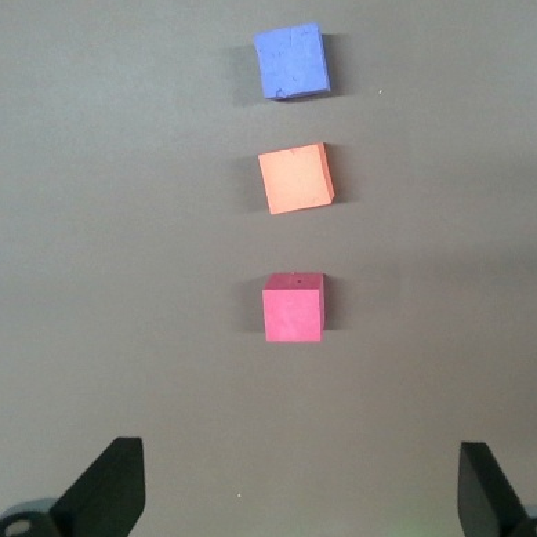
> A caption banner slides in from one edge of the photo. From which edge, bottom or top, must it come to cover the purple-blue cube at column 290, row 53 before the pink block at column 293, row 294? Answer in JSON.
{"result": "top"}
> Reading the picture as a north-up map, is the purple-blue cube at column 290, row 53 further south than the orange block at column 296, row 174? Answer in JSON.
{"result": "no"}
